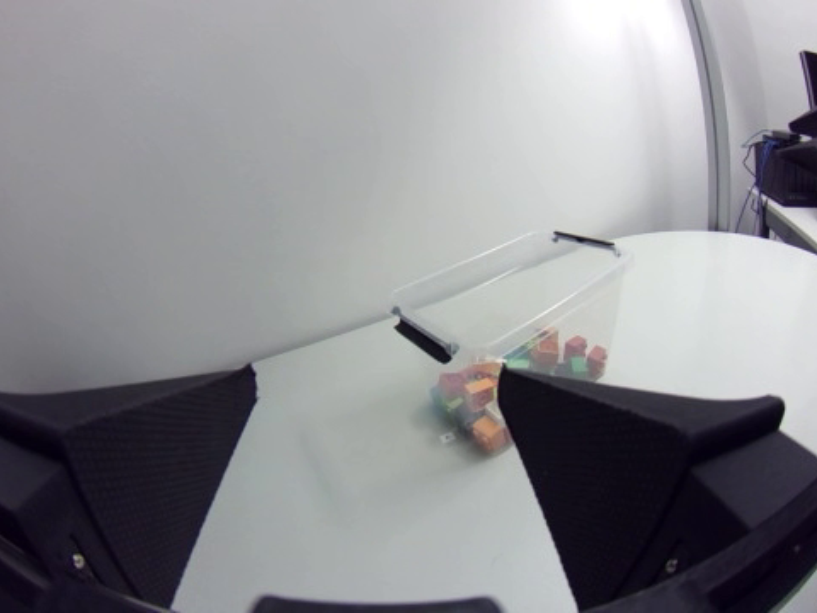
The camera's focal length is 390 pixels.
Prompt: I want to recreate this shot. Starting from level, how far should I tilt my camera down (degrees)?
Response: 26 deg

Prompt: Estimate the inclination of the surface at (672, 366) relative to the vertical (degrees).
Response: 90 deg

